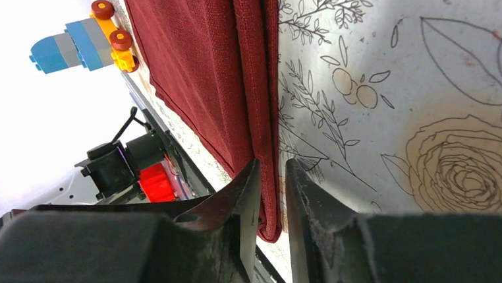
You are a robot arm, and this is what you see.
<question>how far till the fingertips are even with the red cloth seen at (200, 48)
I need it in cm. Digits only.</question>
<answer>7.0</answer>
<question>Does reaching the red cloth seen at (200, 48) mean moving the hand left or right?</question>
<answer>left</answer>
